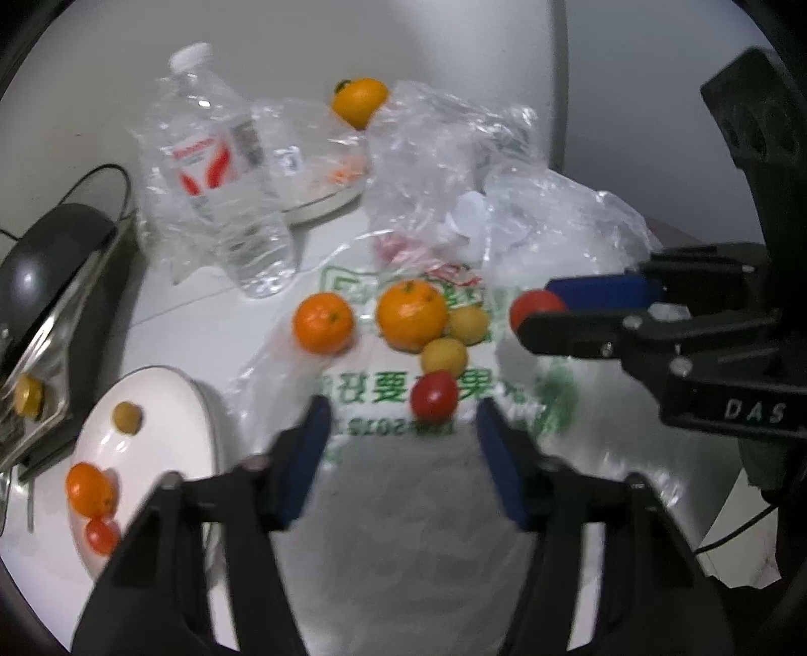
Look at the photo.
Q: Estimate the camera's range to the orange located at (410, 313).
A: 0.176 meters.
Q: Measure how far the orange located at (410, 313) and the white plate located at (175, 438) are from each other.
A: 0.184 meters.
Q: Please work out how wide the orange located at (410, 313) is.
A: 0.042 meters.
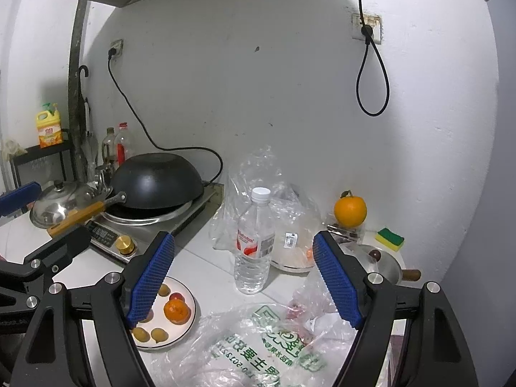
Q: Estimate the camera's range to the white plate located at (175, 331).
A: 0.298 meters.
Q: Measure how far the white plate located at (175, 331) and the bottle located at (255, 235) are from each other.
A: 0.228 meters.
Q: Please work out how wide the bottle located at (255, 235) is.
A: 0.066 meters.
